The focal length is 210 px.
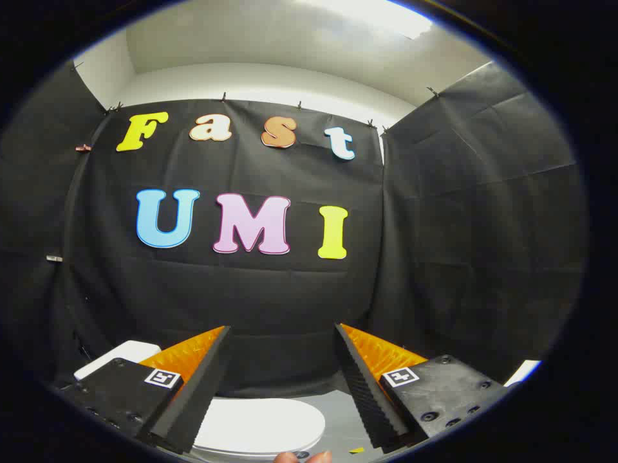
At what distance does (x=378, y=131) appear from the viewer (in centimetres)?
143.6

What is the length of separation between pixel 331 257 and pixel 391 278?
365mm

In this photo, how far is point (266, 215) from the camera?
3.131 ft

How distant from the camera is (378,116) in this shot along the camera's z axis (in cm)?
152.1

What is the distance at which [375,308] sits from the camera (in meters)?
1.075

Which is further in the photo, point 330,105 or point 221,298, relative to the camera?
point 330,105

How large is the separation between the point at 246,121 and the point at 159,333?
1389 mm

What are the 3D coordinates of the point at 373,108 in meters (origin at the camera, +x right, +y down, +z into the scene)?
(0.620, -1.278, 1.538)

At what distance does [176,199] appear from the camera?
81.8cm

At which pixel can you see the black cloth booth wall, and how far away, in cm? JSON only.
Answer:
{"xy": [268, 302], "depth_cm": 87.0}

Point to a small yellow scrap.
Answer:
[356, 450]

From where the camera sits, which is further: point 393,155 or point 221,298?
point 393,155

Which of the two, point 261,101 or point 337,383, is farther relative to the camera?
point 261,101

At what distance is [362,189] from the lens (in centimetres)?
120.7

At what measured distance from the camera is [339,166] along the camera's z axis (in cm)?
118.9

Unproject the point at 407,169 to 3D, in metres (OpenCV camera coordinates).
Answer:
(0.598, -0.429, 1.126)

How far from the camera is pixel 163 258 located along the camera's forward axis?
2.414 feet

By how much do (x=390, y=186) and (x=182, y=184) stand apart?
46.14 inches

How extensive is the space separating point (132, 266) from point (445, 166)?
1.572 meters
